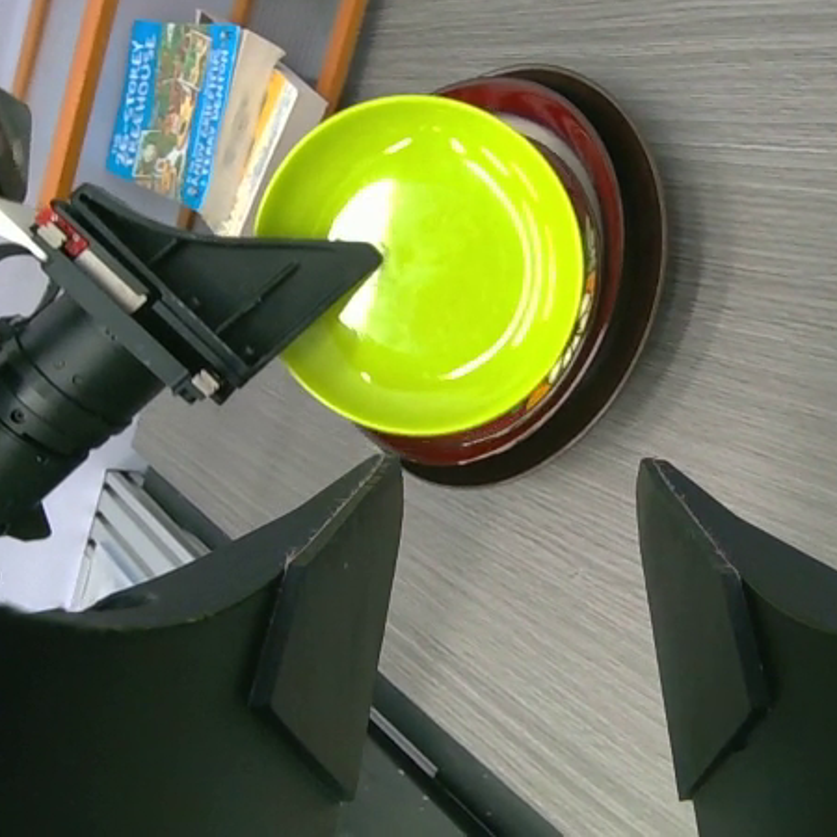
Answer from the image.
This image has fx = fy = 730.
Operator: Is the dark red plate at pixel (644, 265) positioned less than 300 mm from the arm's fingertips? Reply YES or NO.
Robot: YES
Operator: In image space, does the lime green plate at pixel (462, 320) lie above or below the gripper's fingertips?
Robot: Above
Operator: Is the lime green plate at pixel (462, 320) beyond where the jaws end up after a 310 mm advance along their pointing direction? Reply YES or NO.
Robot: NO
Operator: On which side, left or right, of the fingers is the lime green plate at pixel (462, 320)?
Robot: Left
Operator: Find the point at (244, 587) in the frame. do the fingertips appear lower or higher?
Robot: Higher
